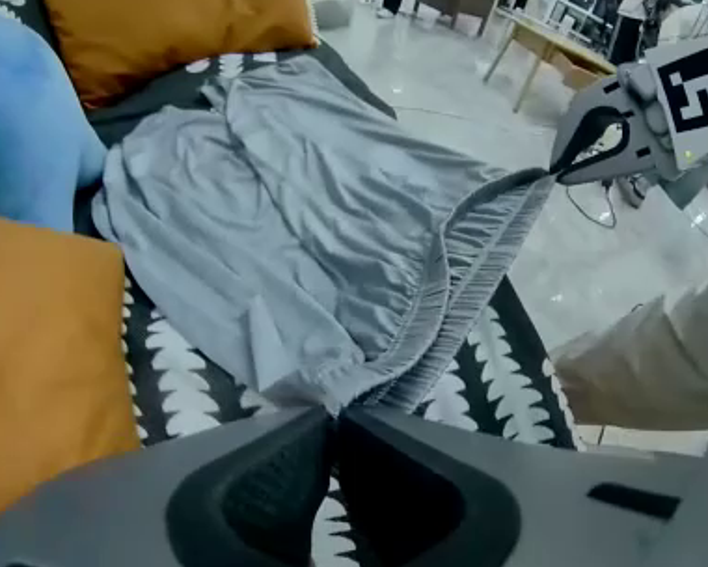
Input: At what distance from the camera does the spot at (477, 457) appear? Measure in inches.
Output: ~2.7 inches.
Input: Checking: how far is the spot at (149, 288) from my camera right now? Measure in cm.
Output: ~20.9 centimetres.
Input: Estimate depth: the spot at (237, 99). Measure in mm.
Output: ~365 millimetres.
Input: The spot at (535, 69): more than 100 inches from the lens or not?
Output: No.
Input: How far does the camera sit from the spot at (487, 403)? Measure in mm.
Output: ~218 millimetres.
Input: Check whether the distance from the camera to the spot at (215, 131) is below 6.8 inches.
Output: No.
